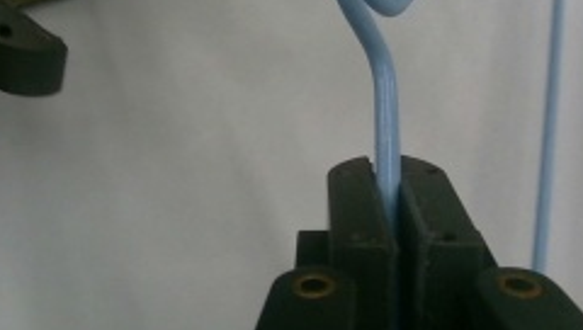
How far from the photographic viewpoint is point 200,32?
0.26 meters

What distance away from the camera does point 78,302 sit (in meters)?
0.20

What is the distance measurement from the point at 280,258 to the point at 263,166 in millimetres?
40

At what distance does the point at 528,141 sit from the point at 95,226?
0.18 meters

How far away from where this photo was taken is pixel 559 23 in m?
0.23

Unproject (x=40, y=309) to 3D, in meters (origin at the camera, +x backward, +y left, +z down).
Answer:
(-0.205, 0.094, 0.055)

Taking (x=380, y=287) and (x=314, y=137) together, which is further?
(x=314, y=137)

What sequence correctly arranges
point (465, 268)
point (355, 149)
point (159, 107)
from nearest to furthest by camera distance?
point (465, 268)
point (355, 149)
point (159, 107)

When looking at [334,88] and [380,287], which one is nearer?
[380,287]

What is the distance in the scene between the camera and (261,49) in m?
0.24

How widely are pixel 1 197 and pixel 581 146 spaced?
0.783ft

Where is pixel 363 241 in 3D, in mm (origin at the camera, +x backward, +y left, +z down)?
(-77, -11, 11)

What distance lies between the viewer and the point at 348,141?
0.22 metres

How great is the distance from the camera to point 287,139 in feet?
0.73

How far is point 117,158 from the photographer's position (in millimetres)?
230

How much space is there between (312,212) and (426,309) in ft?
0.43

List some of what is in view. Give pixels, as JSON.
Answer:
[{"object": "blue wire hanger", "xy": [385, 107]}]

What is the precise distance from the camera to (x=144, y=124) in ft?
0.77
